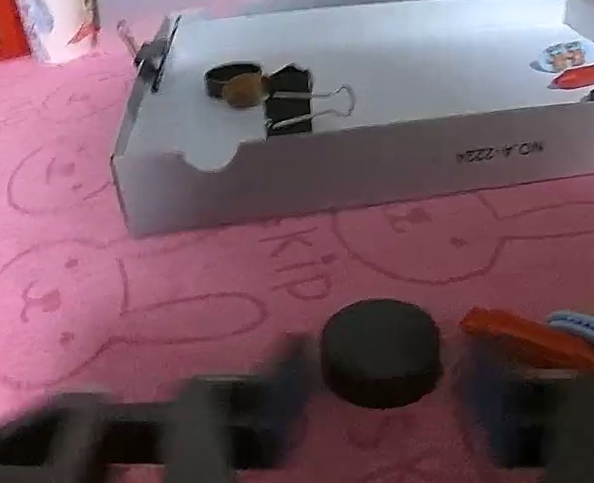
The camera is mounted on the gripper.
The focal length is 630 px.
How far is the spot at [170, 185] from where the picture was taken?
It's 0.231 m away.
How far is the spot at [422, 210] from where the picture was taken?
It's 0.239 m away.
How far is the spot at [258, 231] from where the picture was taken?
It's 0.239 m away.
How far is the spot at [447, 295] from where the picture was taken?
It's 0.200 m away.
